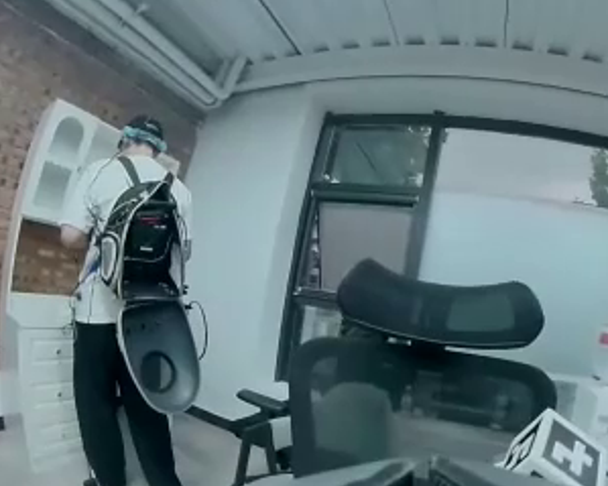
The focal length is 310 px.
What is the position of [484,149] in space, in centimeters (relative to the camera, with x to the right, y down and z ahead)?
(119.9, -71.5, 189.9)

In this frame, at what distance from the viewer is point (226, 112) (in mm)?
2760

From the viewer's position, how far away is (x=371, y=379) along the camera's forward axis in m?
0.52

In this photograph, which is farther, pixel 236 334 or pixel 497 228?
pixel 236 334

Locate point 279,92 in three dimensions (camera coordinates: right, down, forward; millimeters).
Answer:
(-241, -1201, 2532)

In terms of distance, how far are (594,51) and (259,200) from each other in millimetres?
2432

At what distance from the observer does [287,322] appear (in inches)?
90.64

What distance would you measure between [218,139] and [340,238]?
4.437ft

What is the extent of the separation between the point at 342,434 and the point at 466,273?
1.61m

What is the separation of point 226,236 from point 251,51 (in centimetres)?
148.0

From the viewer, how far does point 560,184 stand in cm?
158.6

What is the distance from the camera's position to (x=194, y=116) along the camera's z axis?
2.82 meters

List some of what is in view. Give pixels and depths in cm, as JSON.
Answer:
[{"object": "chair", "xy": [417, 320], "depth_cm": 46.7}]

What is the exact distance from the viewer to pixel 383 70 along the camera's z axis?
1999 millimetres

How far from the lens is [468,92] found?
5.901ft

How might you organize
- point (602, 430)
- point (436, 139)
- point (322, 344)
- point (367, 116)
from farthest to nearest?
point (367, 116) → point (436, 139) → point (602, 430) → point (322, 344)

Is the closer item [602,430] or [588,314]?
[602,430]

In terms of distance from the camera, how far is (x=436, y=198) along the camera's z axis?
1.98m
